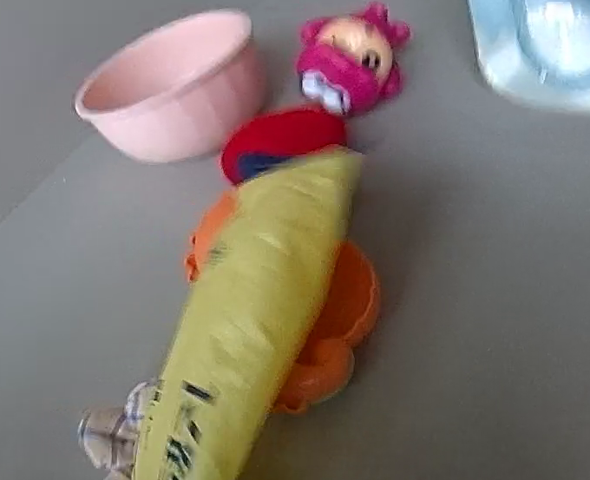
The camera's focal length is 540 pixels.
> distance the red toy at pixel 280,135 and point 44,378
12.6cm
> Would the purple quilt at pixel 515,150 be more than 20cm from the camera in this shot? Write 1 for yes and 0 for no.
not visible
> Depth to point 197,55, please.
25.9cm
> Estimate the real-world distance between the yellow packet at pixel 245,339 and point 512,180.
12.2cm
